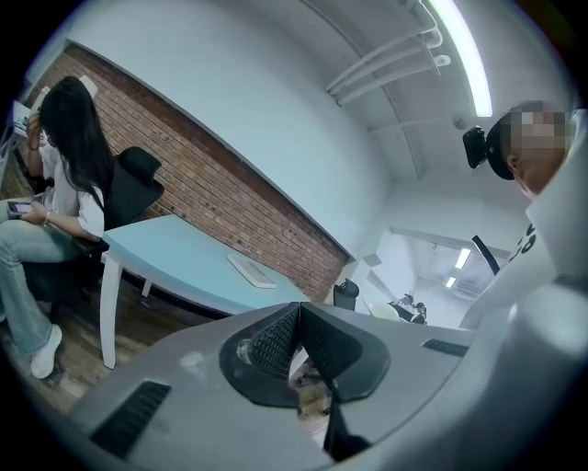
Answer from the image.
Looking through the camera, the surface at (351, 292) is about 1420 millimeters away.
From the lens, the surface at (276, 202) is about 1314 millimeters away.
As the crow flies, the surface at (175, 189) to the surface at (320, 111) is 1574 millimeters.
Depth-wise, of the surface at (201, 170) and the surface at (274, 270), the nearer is the surface at (201, 170).
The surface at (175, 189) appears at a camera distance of 851 millimeters.
